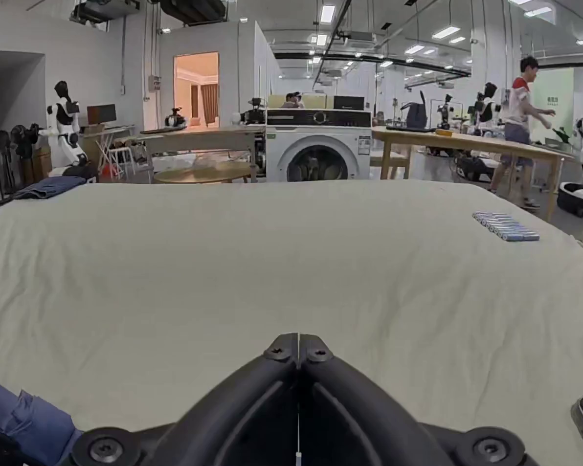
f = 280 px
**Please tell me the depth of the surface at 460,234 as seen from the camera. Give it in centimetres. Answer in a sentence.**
Along the camera's viewing axis, the surface at 460,234 is 57 cm out.

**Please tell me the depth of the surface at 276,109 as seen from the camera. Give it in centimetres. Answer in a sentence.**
Along the camera's viewing axis, the surface at 276,109 is 138 cm out.

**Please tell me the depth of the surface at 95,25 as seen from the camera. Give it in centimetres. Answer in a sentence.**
Along the camera's viewing axis, the surface at 95,25 is 366 cm out.

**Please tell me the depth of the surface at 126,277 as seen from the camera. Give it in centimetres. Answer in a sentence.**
Along the camera's viewing axis, the surface at 126,277 is 42 cm out.

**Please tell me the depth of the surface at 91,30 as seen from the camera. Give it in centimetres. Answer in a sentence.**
Along the camera's viewing axis, the surface at 91,30 is 358 cm out.

